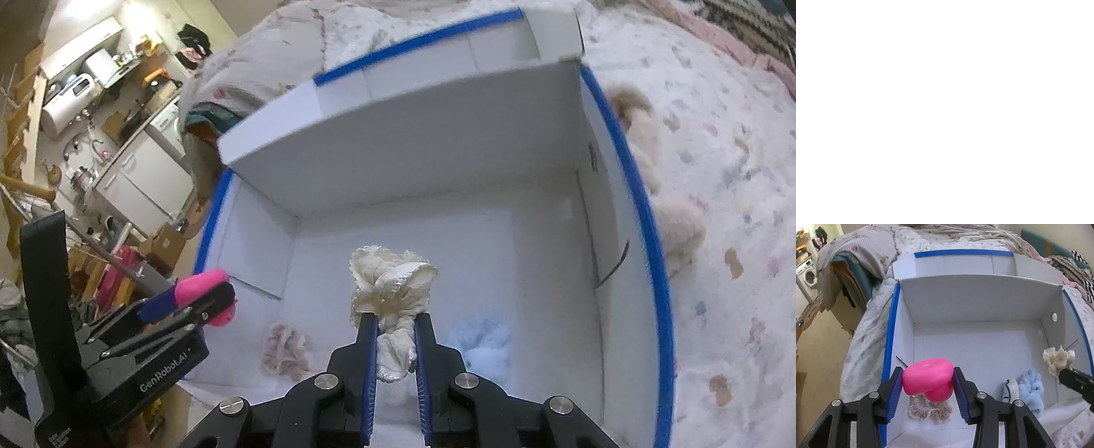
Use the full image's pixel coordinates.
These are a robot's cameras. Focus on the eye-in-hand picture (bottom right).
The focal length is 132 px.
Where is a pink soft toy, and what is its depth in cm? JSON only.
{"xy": [927, 376], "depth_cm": 9.9}
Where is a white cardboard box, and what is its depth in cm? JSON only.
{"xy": [972, 296], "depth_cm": 21.1}
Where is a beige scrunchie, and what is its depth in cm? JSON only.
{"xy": [931, 410], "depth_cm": 19.3}
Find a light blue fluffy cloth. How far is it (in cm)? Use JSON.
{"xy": [1032, 388], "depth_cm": 15.8}
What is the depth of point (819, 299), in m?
0.497
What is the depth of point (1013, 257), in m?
0.322
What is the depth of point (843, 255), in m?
0.310
